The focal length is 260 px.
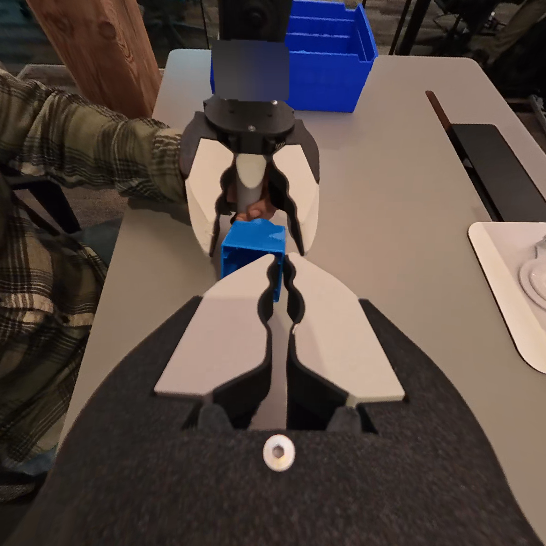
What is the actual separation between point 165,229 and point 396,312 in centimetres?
34.5

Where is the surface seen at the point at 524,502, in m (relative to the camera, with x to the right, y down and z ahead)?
(0.247, 0.225, 0.242)

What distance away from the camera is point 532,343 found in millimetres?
311

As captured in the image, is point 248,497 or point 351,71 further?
point 351,71

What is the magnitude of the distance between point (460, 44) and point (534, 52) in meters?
0.518

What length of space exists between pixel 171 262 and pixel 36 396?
286 millimetres

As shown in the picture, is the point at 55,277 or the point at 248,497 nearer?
the point at 248,497

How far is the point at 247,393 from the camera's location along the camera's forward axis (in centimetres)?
6.9

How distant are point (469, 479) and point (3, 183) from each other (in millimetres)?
501

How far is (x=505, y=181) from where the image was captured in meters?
0.445

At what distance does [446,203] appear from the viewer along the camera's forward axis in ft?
1.377

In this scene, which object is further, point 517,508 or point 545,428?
point 545,428

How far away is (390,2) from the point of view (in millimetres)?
2662

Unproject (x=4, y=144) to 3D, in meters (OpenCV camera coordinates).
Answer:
(-0.332, -0.159, 0.332)

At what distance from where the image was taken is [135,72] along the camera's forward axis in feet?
2.255

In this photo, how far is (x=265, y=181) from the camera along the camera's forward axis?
23.7 centimetres

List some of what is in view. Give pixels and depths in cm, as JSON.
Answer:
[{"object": "grey table", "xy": [389, 181], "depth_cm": 44.1}]

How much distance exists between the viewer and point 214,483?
0.045 m
